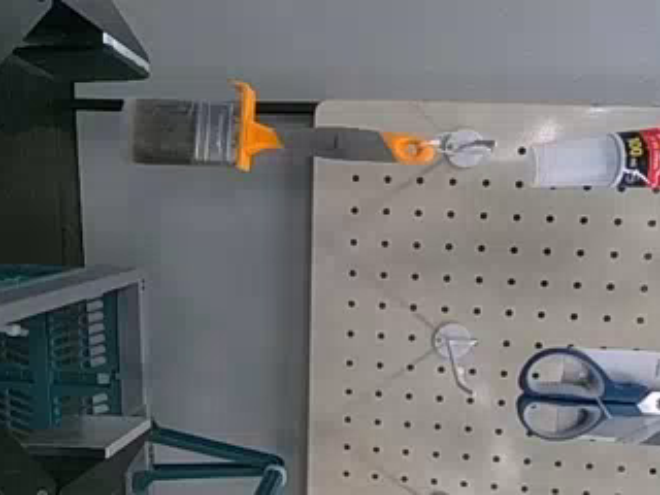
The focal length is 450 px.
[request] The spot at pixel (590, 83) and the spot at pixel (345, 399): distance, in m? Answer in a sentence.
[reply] The segment joining the spot at pixel (590, 83) and the spot at pixel (345, 399) has a length of 0.380 metres.
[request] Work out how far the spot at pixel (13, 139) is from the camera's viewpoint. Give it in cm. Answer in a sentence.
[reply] The estimated depth of the spot at pixel (13, 139) from the camera is 43.9 centimetres.
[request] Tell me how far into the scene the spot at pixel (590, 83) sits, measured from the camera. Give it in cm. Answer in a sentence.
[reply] From the lens, the spot at pixel (590, 83) is about 39.9 centimetres away.
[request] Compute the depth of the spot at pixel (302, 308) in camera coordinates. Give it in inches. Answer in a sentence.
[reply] The camera is separated from the spot at pixel (302, 308) by 18.2 inches.
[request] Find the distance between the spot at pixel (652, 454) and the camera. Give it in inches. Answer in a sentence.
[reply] Looking through the camera, the spot at pixel (652, 454) is about 15.2 inches away.
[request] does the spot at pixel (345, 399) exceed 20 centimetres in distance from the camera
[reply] yes
